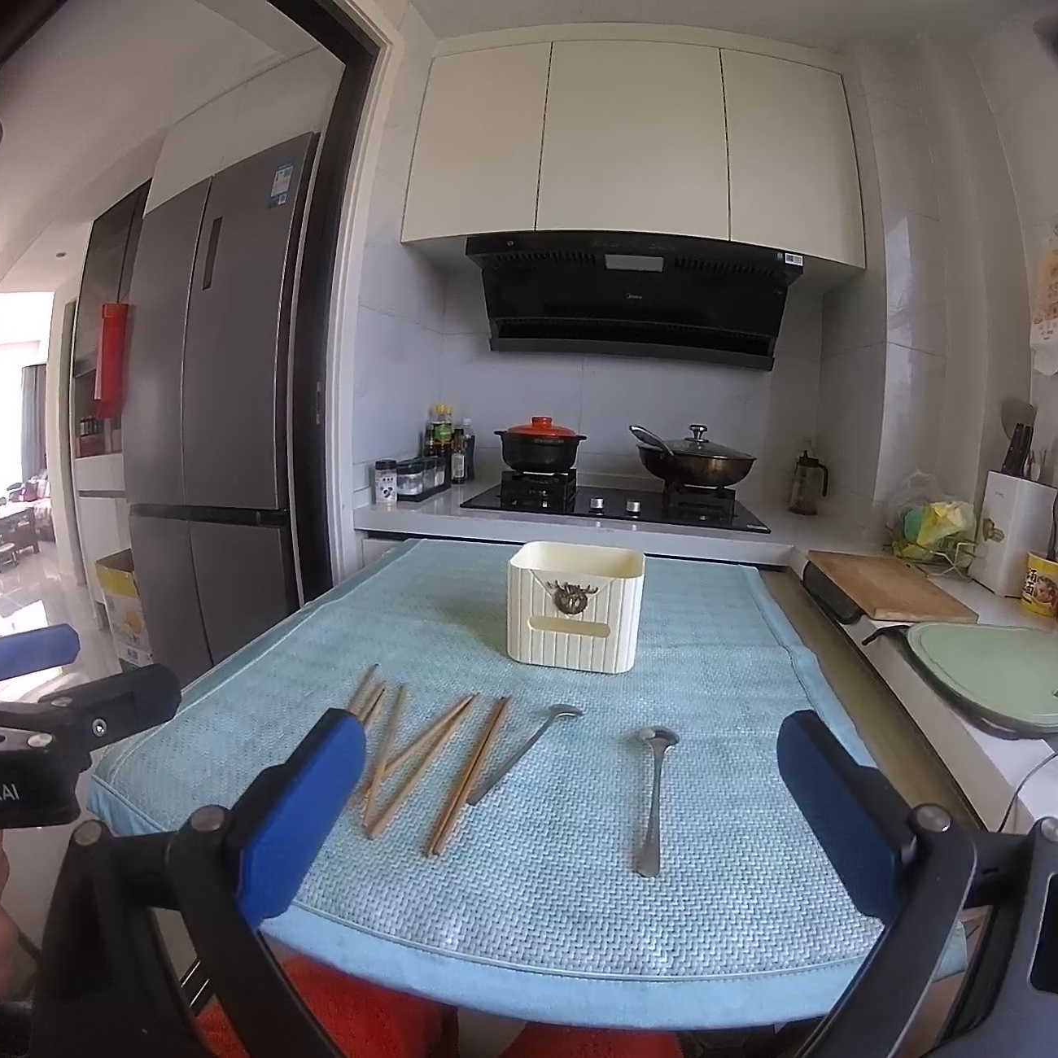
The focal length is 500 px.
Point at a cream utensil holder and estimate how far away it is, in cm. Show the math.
Pixel: (574, 596)
Opposite edges: (507, 599), (639, 613)
Size in the image = sqrt((639 - 507)^2 + (613 - 599)^2) = 133 px
Actual size: about 15.7 cm
Depth = focal length * actual size / size in the image = 500 * 15.7 / 133 = 59.0 cm
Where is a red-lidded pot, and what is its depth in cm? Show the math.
Pixel: (538, 446)
Opposite edges: (501, 444), (578, 444)
Size in the image = 578 - 501 = 77 px
Actual size: about 20.7 cm
Depth = focal length * actual size / size in the image = 500 * 20.7 / 77 = 134.4 cm
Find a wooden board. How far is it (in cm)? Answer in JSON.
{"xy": [882, 585], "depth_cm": 71.4}
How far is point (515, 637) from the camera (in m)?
0.61
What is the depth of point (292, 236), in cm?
90.4
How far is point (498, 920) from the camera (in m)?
0.27
